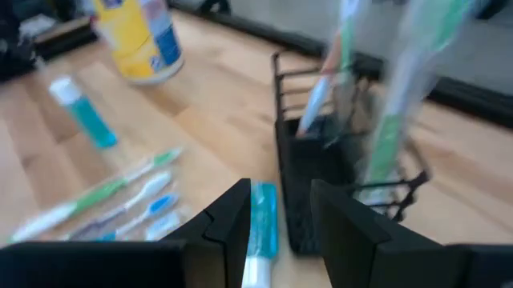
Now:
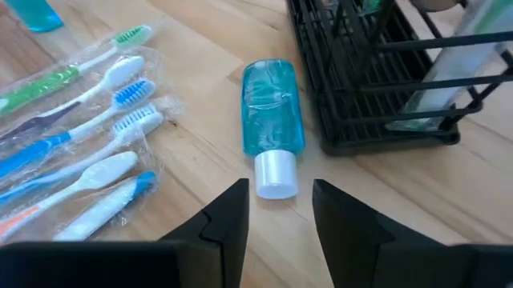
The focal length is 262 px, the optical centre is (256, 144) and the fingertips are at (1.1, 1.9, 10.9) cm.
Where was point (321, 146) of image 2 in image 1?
[290, 249]
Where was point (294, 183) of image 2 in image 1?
[267, 285]
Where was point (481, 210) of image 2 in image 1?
out of view
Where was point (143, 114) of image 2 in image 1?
[167, 220]
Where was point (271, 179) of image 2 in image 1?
[251, 281]
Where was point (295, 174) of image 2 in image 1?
[268, 275]
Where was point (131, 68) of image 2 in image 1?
[162, 183]
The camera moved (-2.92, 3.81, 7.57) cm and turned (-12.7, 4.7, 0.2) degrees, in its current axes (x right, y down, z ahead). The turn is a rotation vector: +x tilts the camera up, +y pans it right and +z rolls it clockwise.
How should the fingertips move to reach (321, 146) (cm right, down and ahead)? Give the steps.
Same point in image 1: (290, 249)
Lens distortion: small
With the camera's turn undone = (290, 249) rotated by (12.7, -4.7, -0.2) degrees = (267, 186)
Shift in x = 267 − 321 = -54 px
Pixels from centre = 267 − 256 = 11 px
Depth = (focal length × move right − pixels from centre × move ahead) ÷ shift = (262 × (-2.92) − 11 × 7.57) ÷ (-54) = (-765.04 − 83.27) ÷ (-54) = -848.31 ÷ (-54) = 15.7 cm
Right of the camera = (x − centre x) × depth ÷ focal length = (321 − 256) × 15.7 ÷ 262 = 3.9 cm
Down from the camera = (y − centre y) × depth ÷ focal length = (146 − 144) × 15.7 ÷ 262 = 0.1 cm
Offset = (right, down, depth) − fingertips = (3.9, 0.1, 15.7) − (1.1, 1.9, 10.9) = (2.8, -1.8, 4.8) cm
Would closing now pinch that exact spot? no
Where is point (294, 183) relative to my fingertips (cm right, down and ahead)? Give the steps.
Same point in image 1: (267, 285)
Lens distortion: small
With the camera's turn undone = (267, 285) rotated by (12.7, -4.7, -0.2) degrees = (246, 217)
Shift in x = 246 − 294 = -48 px
Pixels from centre = 246 − 256 = -10 px
Depth = (focal length × move right − pixels from centre × move ahead) ÷ shift = (262 × (-2.92) − (-10) × 7.57) ÷ (-48) = (-765.04 − (-75.7)) ÷ (-48) = -689.34 ÷ (-48) = 14.4 cm
Right of the camera = (x − centre x) × depth ÷ focal length = (294 − 256) × 14.4 ÷ 262 = 2.1 cm
Down from the camera = (y − centre y) × depth ÷ focal length = (183 − 144) × 14.4 ÷ 262 = 2.1 cm
Offset = (right, down, depth) − fingertips = (2.1, 2.1, 14.4) − (1.1, 1.9, 10.9) = (1.0, 0.2, 3.5) cm
Would closing now pinch that exact spot? no
